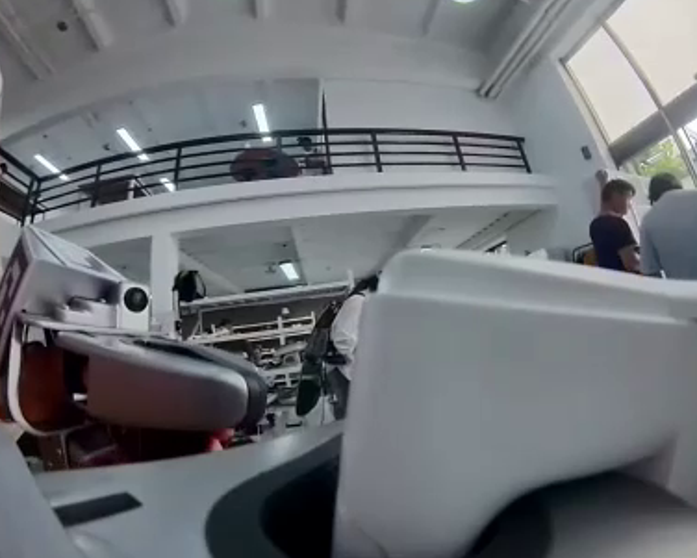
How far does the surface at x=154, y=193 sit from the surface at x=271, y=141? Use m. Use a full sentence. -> The distance of the surface at x=271, y=141 from the surface at x=154, y=193 is about 1.567 m.
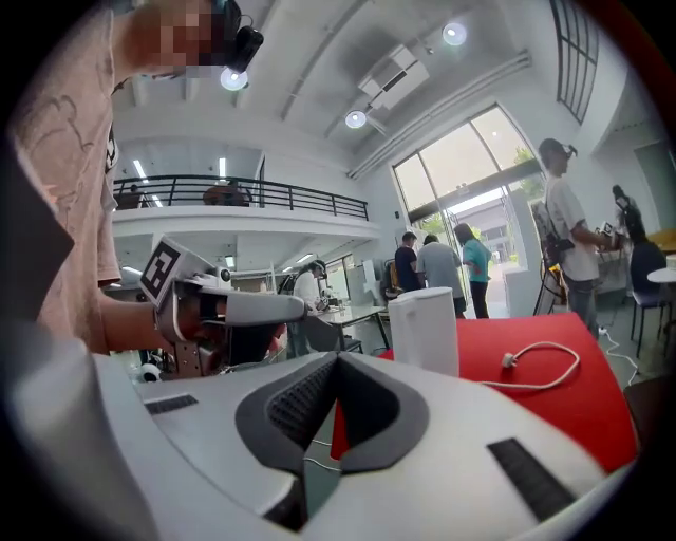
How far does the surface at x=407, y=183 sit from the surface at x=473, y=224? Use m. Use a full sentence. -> The distance of the surface at x=473, y=224 from the surface at x=407, y=183 is about 1.947 m.
